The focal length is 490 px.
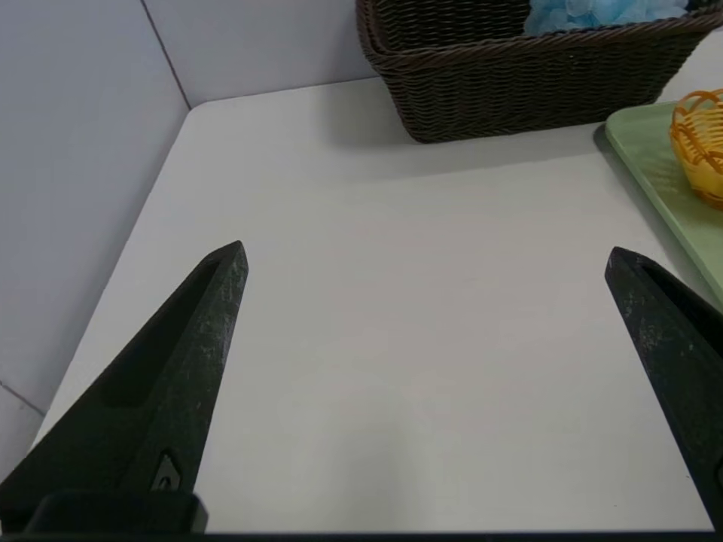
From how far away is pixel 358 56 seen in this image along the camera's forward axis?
55.9 centimetres

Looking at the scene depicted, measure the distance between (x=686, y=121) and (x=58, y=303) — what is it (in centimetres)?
47.6

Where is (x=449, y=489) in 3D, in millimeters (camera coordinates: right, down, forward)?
(44, 109, 237)

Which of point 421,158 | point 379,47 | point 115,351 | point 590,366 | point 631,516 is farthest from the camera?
point 421,158

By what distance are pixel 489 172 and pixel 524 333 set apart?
17.2 cm

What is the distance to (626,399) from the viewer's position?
25.3cm

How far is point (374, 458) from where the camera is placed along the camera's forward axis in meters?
0.255

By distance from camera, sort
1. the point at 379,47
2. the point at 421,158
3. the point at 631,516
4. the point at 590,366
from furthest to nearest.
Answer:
1. the point at 421,158
2. the point at 379,47
3. the point at 590,366
4. the point at 631,516

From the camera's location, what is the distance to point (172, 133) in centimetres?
55.3

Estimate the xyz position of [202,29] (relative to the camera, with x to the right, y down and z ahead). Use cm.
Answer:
(-17.1, -26.2, 53.7)

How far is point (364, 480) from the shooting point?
0.247 m

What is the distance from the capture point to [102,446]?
6.9 cm

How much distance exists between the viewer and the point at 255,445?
0.272 m

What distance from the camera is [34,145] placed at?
0.345m

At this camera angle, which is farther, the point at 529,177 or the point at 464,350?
the point at 529,177

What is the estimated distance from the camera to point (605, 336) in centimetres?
28.2

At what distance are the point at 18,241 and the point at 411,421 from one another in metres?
0.274

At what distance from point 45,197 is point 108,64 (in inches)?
6.35

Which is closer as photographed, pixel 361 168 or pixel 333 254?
pixel 333 254

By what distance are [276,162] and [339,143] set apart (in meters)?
0.064

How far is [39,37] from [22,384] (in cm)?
24.5

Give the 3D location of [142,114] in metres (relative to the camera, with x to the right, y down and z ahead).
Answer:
(-0.218, -0.157, 0.496)

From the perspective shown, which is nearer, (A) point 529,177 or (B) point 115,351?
(B) point 115,351
